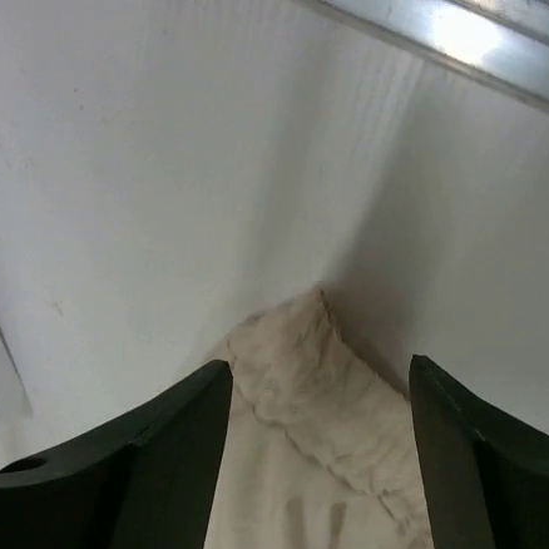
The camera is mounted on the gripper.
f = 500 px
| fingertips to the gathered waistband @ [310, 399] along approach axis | 2.4 centimeters. |
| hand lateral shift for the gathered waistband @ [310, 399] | Left: 0.6 centimeters. |
